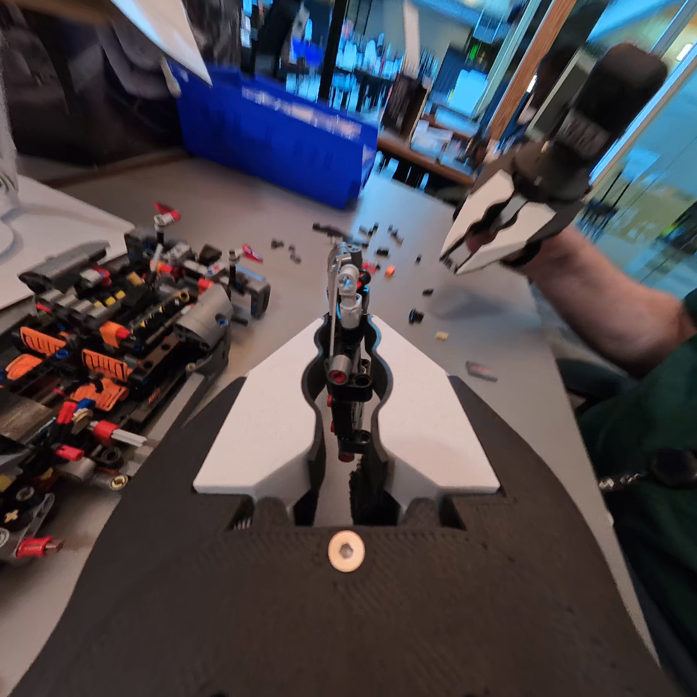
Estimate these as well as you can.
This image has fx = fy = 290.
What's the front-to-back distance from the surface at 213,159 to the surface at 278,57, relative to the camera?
My estimate is 1622 millimetres.

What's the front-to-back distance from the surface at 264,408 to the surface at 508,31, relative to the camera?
My estimate is 4648 millimetres.

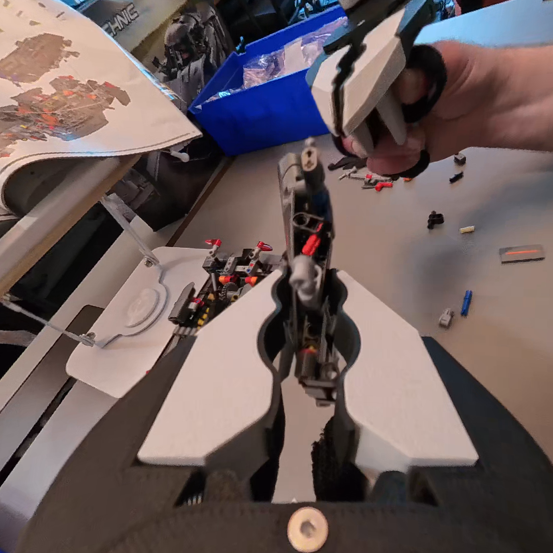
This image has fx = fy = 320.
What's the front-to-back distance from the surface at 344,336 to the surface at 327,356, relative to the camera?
My estimate is 31 millimetres.

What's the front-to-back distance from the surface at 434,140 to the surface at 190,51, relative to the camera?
My estimate is 337 millimetres.

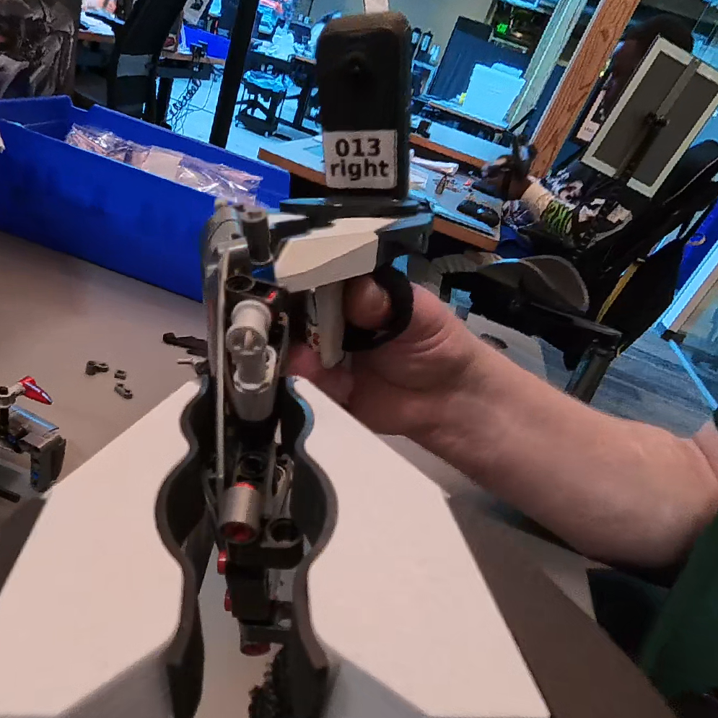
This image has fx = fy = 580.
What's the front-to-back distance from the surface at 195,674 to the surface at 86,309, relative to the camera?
My estimate is 283 millimetres.

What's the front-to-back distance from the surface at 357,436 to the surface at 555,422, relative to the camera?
My estimate is 271 millimetres.

